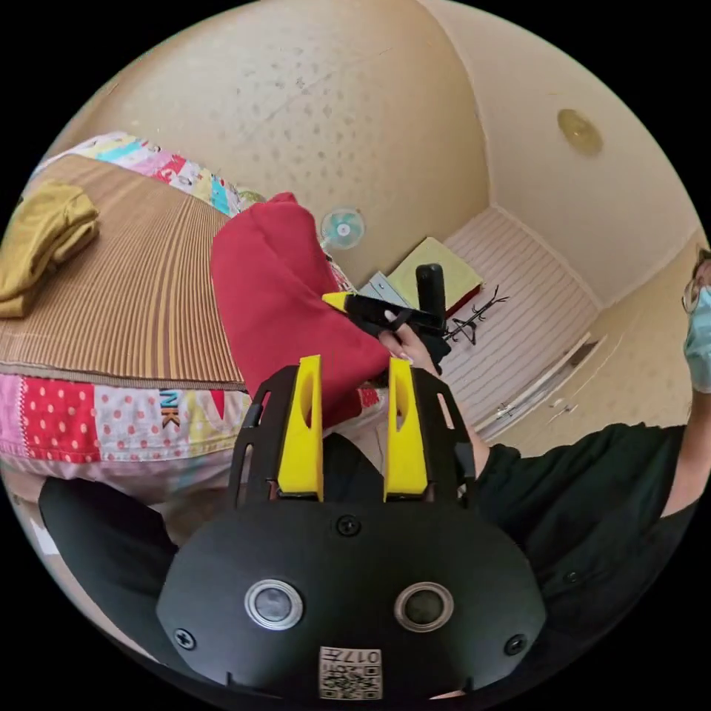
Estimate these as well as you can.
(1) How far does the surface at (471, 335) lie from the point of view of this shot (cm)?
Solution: 273 cm from the camera.
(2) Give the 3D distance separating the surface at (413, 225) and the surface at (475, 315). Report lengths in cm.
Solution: About 156 cm apart.
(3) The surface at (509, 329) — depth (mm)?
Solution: Somewhere near 2441 mm.
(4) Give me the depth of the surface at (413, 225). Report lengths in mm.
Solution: I'd say 2564 mm.
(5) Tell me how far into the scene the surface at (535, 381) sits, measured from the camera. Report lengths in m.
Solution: I'd say 2.21 m.
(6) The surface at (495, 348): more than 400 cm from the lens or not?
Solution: No
